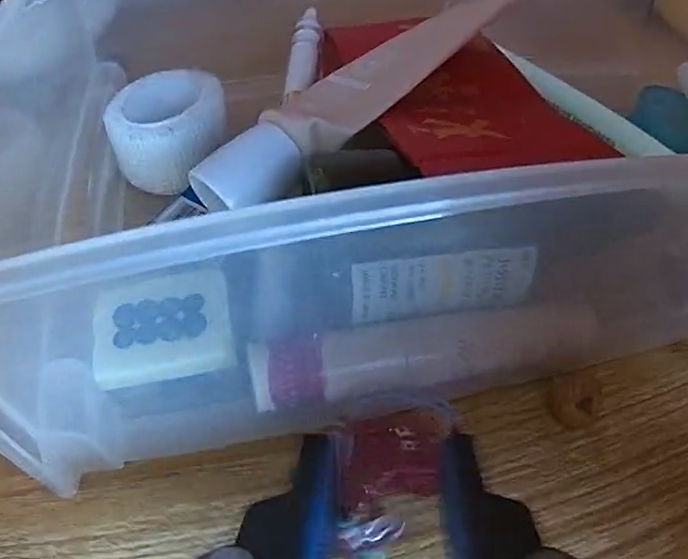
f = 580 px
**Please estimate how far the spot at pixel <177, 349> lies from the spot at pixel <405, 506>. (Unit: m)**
0.065 m

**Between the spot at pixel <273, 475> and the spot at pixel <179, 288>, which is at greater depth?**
The spot at pixel <273, 475>

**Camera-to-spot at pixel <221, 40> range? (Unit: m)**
0.206 m

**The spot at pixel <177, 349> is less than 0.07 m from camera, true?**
No

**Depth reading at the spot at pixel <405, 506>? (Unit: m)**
0.122 m

